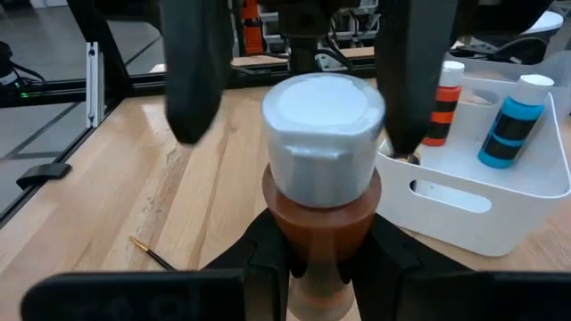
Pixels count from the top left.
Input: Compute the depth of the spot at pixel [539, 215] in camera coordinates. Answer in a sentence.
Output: From the lens, the spot at pixel [539, 215] is about 0.199 m away.
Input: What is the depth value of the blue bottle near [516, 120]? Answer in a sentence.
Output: The range from the camera to the blue bottle near [516, 120] is 0.290 m.
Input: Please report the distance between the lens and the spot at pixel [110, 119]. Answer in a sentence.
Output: The spot at pixel [110, 119] is at a depth of 0.497 m.
